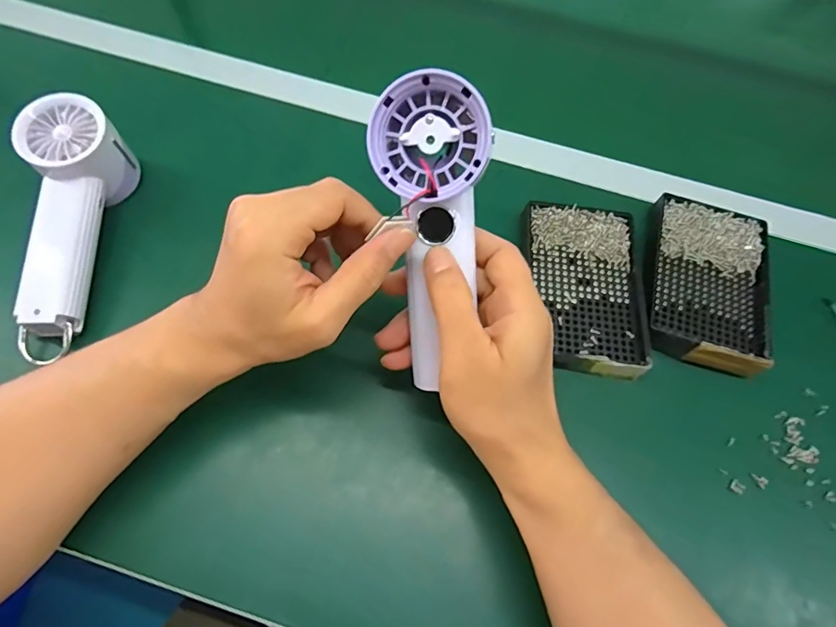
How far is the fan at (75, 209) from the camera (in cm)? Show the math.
Edges: (62, 92), (67, 354)
Physical span ≈ 19.8 cm
Apparent span = √((67 − 62)² + (354 − 92)²) = 262 px
Focal length ≈ 470 px
Depth = focal length × physical span ÷ apparent span = 470 × 19.8 ÷ 262 = 35.5 cm
